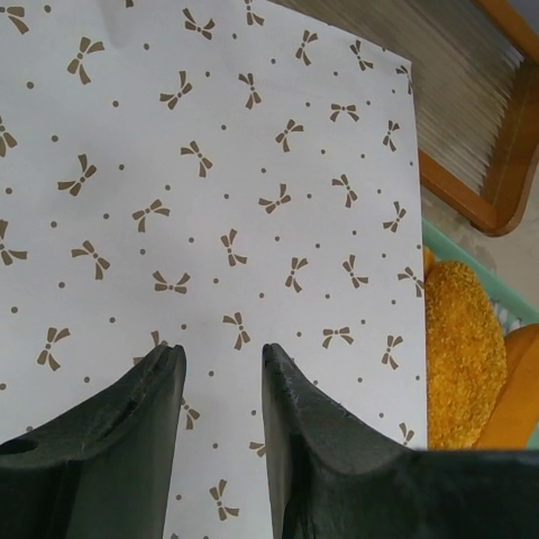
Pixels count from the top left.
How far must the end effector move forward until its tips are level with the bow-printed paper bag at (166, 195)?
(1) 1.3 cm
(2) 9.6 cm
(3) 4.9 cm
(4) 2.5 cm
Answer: 2
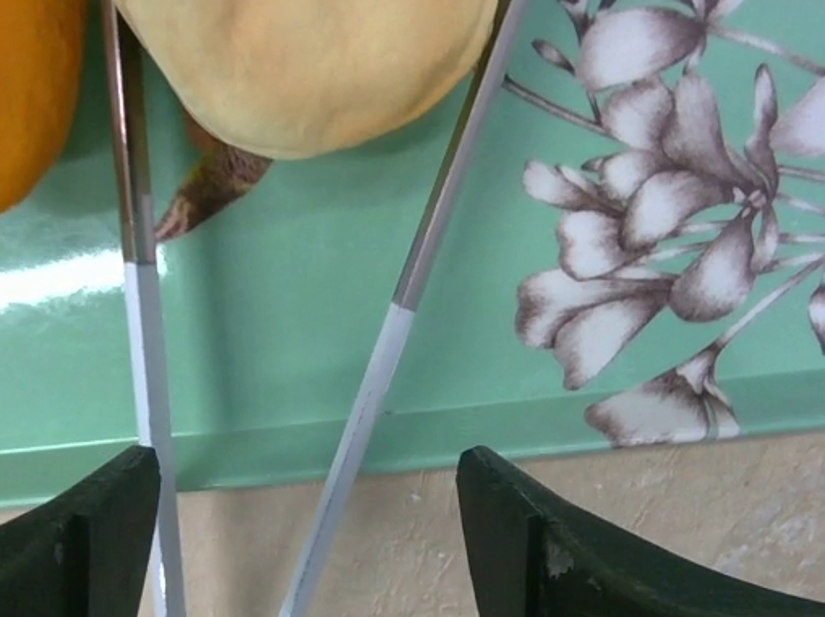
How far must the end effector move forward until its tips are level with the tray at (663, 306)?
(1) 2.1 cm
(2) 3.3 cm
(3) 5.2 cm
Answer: 3
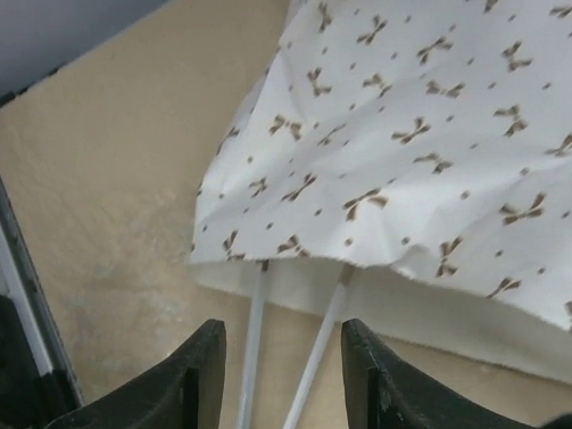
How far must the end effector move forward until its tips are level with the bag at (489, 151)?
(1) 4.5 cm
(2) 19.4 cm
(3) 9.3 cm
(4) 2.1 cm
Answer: 3
